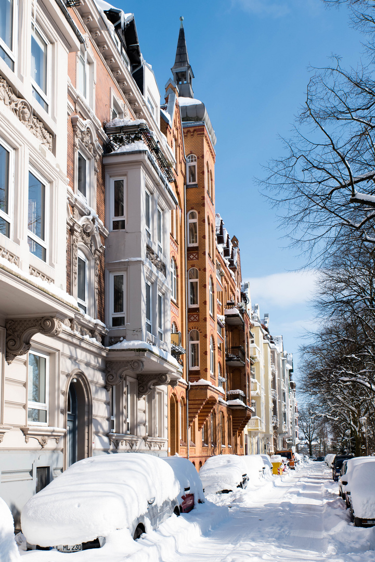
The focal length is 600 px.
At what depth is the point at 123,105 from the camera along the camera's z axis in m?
21.6

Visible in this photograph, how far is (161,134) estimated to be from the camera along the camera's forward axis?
2658 centimetres

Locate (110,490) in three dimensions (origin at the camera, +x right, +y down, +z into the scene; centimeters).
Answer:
(-114, 310, 892)

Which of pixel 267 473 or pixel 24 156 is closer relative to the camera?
pixel 24 156

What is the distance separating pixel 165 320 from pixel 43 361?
8.75 meters

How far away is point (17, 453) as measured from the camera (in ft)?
39.3

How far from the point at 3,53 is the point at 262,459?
28.7m

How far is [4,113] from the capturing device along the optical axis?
35.0ft

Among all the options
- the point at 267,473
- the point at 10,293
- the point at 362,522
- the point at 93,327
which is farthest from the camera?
the point at 267,473

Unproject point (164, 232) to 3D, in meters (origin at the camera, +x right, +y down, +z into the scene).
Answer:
(-0.87, -1.84, 23.00)

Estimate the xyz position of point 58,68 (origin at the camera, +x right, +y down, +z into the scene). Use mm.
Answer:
(-2900, -4776, 13539)

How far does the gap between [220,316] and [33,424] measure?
29911 mm

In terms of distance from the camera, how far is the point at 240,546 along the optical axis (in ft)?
35.6

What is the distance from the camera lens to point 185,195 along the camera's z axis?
35688 mm

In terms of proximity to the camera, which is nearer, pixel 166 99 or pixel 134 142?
pixel 134 142

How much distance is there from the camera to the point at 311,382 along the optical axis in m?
45.0

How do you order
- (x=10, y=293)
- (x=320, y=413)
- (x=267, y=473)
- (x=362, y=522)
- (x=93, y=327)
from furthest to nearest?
1. (x=320, y=413)
2. (x=267, y=473)
3. (x=93, y=327)
4. (x=362, y=522)
5. (x=10, y=293)

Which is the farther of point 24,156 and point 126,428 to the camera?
point 126,428

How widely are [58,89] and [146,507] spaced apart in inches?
354

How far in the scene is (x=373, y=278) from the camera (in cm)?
2489

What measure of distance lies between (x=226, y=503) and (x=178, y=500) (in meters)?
7.06

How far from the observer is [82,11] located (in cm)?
1803

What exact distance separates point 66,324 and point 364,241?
730 centimetres
